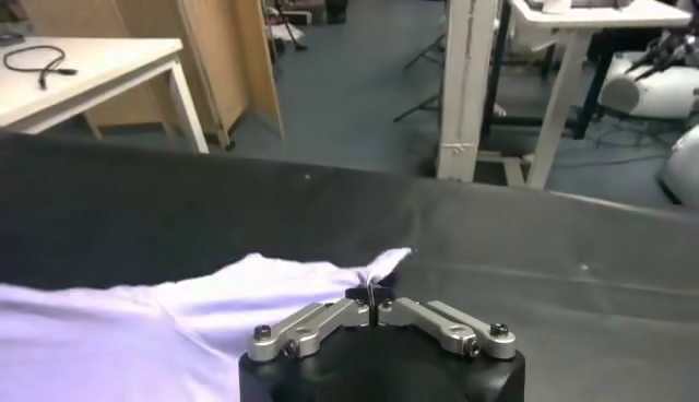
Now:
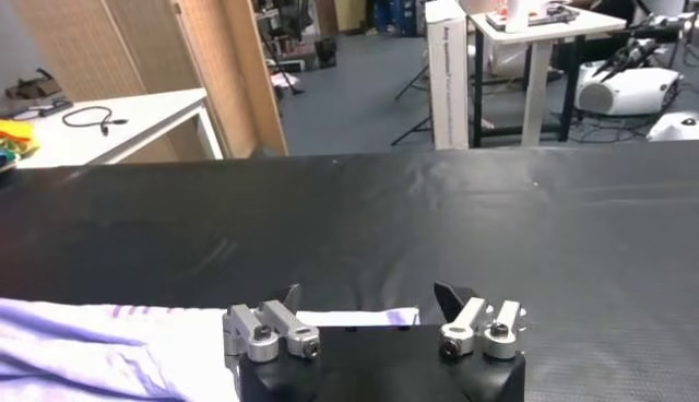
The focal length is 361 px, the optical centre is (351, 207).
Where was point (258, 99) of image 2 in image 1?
[252, 54]
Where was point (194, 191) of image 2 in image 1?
[113, 197]
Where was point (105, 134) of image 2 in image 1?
[42, 87]
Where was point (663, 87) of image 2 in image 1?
[696, 92]
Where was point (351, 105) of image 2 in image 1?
[356, 70]
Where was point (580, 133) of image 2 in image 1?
[598, 132]
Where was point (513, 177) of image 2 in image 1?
[551, 248]
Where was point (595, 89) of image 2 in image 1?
[623, 84]
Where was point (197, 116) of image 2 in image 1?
[169, 72]
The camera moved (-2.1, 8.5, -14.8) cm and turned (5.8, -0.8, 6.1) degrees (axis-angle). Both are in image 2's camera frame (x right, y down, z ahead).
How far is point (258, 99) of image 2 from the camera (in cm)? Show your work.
Same point in image 1: (252, 54)
Lens distortion: small
Corrected for the turn = (252, 54) rotated by (-5.8, 0.8, -6.1) degrees = (248, 106)
Disparity in x = 248 − 258 = -10 px
Pixels from centre = 248 − 351 = -103 px
Depth = (focal length × move right − pixels from centre × move ahead) ÷ disparity = (361 × (-2.1) − (-103) × (-14.8)) ÷ (-10) = (-758.1 − 1524.4) ÷ (-10) = -2282.5 ÷ (-10) = 228.2 cm
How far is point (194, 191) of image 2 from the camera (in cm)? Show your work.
Same point in image 1: (113, 197)
Lens distortion: small
Corrected for the turn = (113, 197) rotated by (-5.8, 0.8, -6.1) degrees = (121, 258)
Disparity in x = 121 − 194 = -73 px
Pixels from centre = 121 − 351 = -230 px
Depth = (focal length × move right − pixels from centre × move ahead) ÷ disparity = (361 × (-2.1) − (-230) × (-14.8)) ÷ (-73) = (-758.1 − 3404) ÷ (-73) = -4162.1 ÷ (-73) = 57.0 cm
